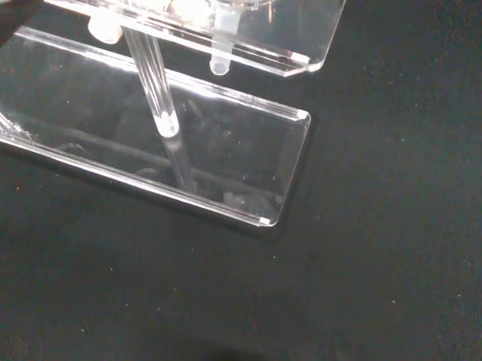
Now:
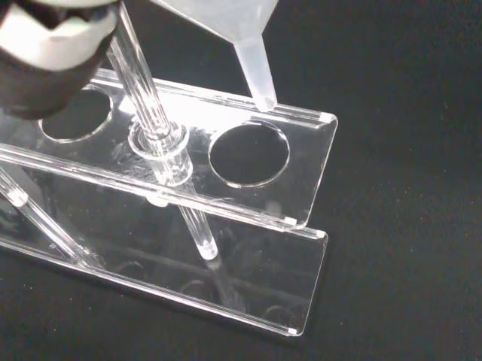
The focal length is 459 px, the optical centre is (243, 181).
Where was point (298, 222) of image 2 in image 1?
[311, 61]
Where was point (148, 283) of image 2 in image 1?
[92, 161]
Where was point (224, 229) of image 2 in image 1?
[188, 102]
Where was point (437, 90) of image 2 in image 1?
out of view
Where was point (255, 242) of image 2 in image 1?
[224, 121]
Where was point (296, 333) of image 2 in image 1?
[269, 223]
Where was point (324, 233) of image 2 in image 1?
[306, 114]
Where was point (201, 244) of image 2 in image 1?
[159, 115]
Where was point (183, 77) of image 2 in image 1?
out of view
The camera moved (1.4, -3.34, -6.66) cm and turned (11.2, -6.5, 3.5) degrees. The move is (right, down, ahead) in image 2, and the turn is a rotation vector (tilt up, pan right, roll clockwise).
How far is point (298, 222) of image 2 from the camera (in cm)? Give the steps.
Match in image 1: (311, 61)
Lens distortion: small
With the camera's turn undone = (311, 61) rotated by (-11.2, 6.5, -3.5) degrees = (358, 146)
Parallax in y = 146 − 222 = -76 px
Pixels from centre = 146 − 181 = -35 px
Depth = (focal length × move down − pixels from centre × move ahead) / parallax = (459 × (-3.34) − (-35) × (-6.66)) / (-76) = (-1533.06 − 233.1) / (-76) = -1766.16 / (-76) = 23.2 cm
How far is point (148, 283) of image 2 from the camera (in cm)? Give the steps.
Match in image 1: (92, 161)
Lens distortion: small
With the camera's turn undone = (92, 161) rotated by (-11.2, 6.5, -3.5) degrees = (148, 258)
Parallax in y = 258 − 283 = -25 px
Pixels from centre = 258 − 181 = 77 px
Depth = (focal length × move down − pixels from centre × move ahead) / parallax = (459 × (-3.34) − 77 × (-6.66)) / (-25) = (-1533.06 − (-512.82)) / (-25) = -1020.24 / (-25) = 40.8 cm
